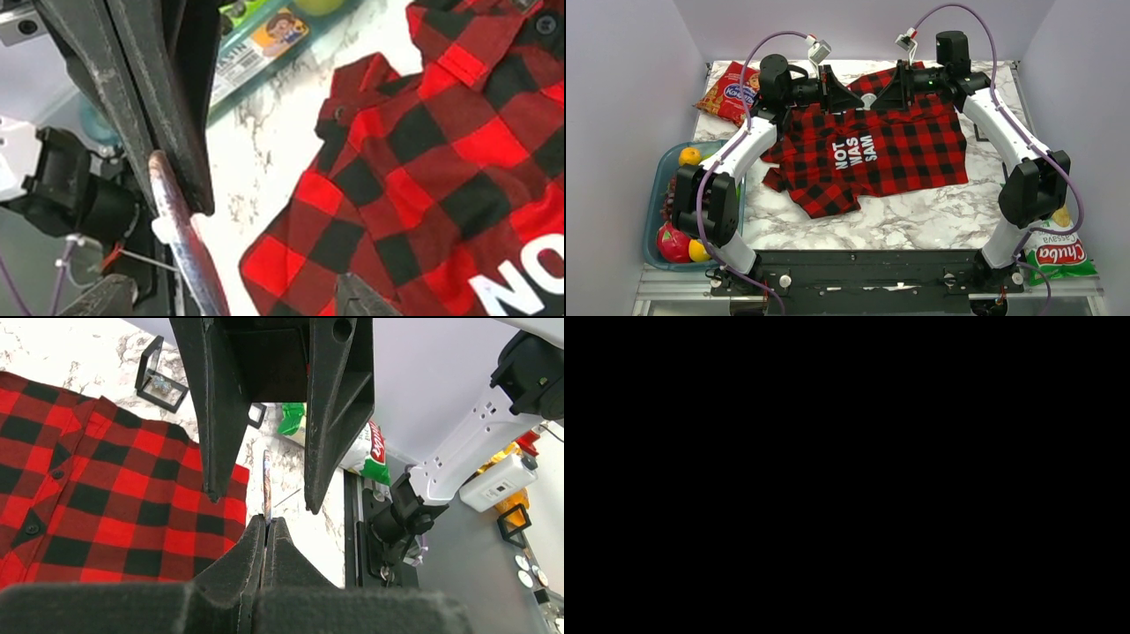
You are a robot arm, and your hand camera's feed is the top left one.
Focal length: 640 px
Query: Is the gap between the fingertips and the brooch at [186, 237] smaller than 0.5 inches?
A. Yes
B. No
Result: B
